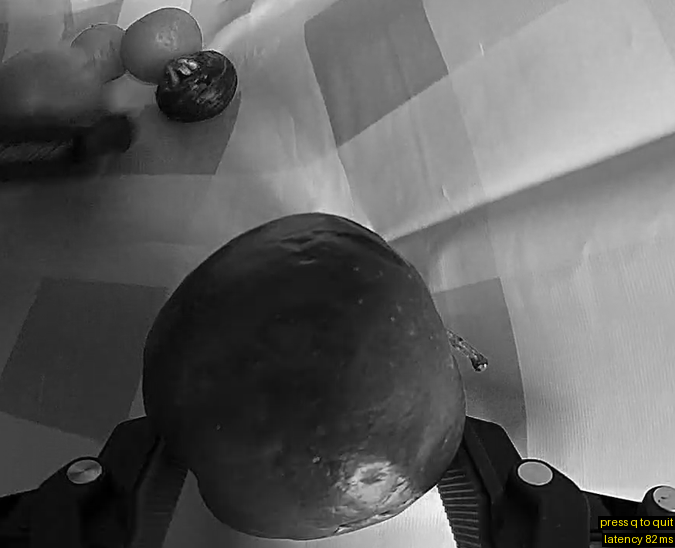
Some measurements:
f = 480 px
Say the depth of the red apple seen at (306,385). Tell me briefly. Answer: Looks like 7.0 cm.
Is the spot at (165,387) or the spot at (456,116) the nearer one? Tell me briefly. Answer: The spot at (165,387) is closer.
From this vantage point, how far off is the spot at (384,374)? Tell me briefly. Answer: 7.2 cm, roughly.
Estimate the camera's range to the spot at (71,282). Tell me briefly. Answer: Somewhere near 15.2 cm.
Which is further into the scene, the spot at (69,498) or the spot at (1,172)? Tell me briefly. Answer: The spot at (1,172) is further away.
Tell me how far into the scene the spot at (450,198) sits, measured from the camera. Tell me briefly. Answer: The camera is 12.0 cm from the spot at (450,198).
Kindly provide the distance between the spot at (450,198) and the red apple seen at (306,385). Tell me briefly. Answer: Just about 7.0 cm.
